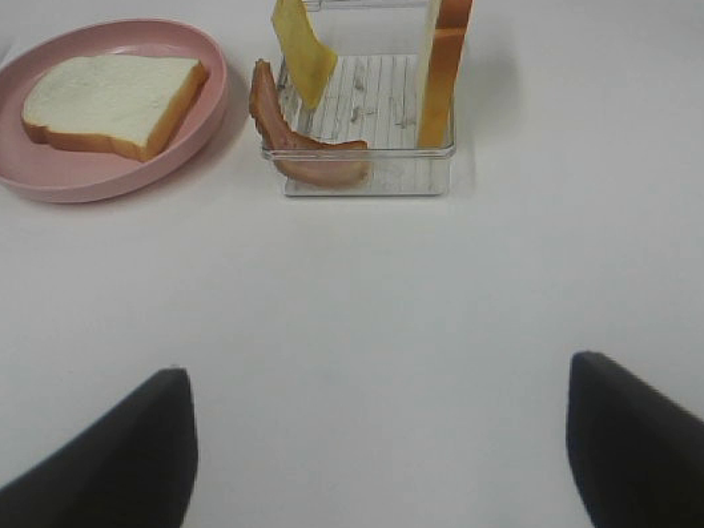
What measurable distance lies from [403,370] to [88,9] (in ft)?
1.623

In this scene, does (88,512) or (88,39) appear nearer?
(88,512)

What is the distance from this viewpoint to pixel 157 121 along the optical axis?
0.502 m

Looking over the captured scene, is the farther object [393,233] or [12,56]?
[12,56]

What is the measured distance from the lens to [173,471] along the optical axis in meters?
0.107

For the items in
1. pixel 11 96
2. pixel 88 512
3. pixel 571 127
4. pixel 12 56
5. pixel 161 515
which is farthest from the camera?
pixel 12 56

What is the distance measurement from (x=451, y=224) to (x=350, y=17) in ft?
0.724

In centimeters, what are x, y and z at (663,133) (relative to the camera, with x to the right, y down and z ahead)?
(23.2, -9.7, 48.9)

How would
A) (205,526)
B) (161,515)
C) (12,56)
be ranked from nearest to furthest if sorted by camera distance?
1. (161,515)
2. (205,526)
3. (12,56)

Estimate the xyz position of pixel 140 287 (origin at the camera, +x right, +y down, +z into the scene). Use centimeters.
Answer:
(-13.8, 1.5, 44.2)

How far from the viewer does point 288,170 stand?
461mm

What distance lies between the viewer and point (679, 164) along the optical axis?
0.469 m

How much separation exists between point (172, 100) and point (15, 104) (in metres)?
0.140

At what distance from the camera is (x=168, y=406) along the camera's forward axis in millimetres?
104

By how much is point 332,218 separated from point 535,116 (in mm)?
184

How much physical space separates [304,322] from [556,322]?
0.504 ft

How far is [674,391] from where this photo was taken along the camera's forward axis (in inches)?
14.45

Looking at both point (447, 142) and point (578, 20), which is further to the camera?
point (578, 20)

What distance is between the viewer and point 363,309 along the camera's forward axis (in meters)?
0.417

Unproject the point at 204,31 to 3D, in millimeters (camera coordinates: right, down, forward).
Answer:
(-137, -216, 616)

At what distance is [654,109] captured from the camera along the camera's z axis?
19.90 inches

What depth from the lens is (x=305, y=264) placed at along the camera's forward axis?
44.3cm

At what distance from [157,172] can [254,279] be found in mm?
120
